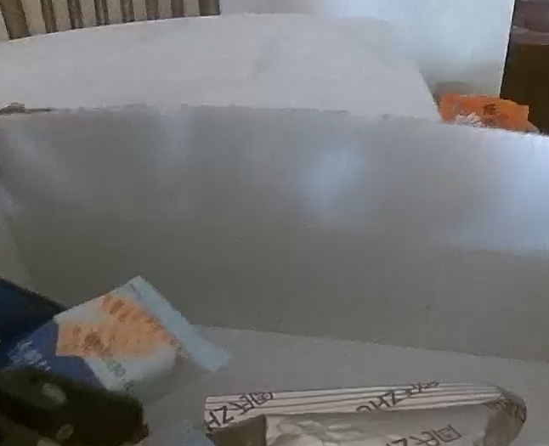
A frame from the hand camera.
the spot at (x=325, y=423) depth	14.0 cm
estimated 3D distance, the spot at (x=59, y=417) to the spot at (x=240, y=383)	12.9 cm
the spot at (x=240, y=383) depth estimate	25.7 cm
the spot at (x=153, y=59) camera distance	50.5 cm
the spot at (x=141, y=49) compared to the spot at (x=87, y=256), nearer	the spot at (x=87, y=256)
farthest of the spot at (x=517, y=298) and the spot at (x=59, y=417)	the spot at (x=517, y=298)
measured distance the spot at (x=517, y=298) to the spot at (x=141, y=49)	40.0 cm
